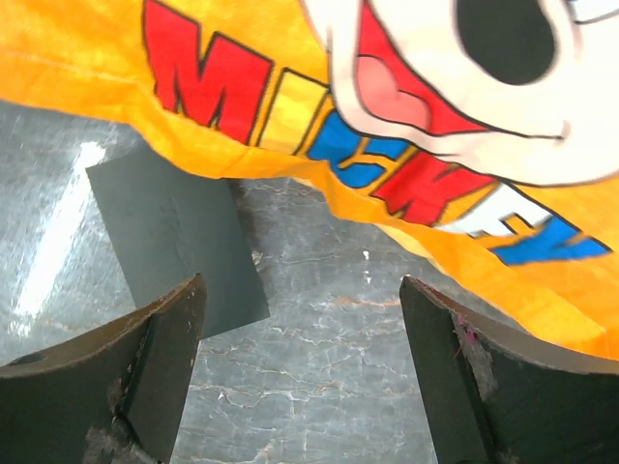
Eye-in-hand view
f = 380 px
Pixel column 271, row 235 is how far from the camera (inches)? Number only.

13.4

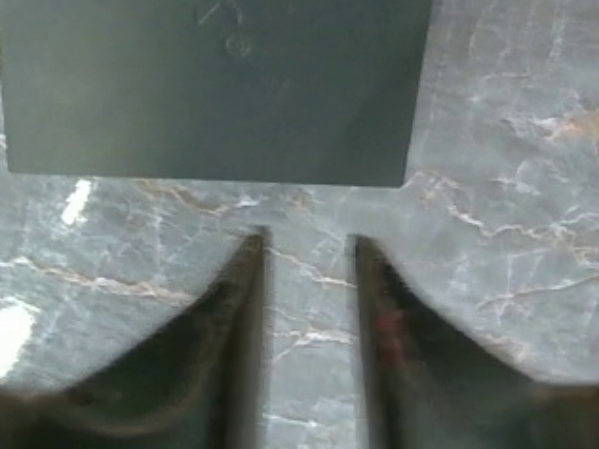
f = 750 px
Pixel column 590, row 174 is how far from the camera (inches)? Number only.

8.9

